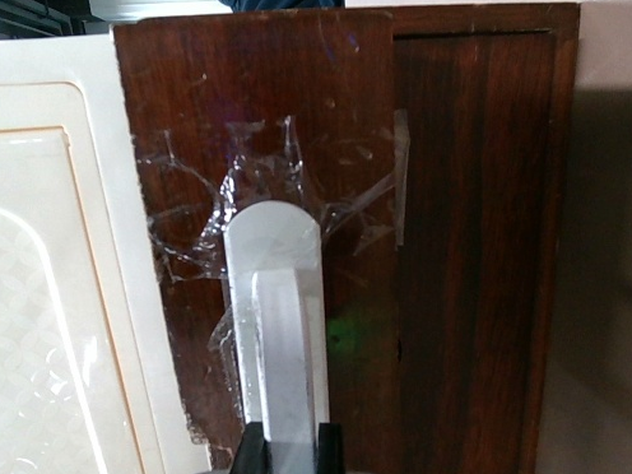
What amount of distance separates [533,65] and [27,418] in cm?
33.3

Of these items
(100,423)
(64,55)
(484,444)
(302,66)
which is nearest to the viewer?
(302,66)

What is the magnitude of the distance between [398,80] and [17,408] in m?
0.274

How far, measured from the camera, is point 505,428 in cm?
31.7

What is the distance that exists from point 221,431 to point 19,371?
16.3 centimetres

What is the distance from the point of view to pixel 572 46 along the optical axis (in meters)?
0.242

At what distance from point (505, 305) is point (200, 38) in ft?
0.724

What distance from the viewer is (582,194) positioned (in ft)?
0.819

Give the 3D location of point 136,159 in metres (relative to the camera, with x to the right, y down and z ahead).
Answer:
(-0.055, -0.023, 0.153)

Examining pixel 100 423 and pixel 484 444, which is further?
pixel 484 444

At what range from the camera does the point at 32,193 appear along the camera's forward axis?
9.96 inches

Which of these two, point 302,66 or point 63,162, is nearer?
point 302,66

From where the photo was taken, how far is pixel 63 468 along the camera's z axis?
288 mm

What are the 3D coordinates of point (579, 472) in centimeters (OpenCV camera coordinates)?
(15.3, 13.7, 27.6)

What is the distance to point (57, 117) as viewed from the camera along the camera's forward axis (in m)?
0.247

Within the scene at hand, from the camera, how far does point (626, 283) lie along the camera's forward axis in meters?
0.225

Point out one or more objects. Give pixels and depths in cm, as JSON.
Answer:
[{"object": "white bar handle", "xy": [283, 361], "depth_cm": 13.6}]

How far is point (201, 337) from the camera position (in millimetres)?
167
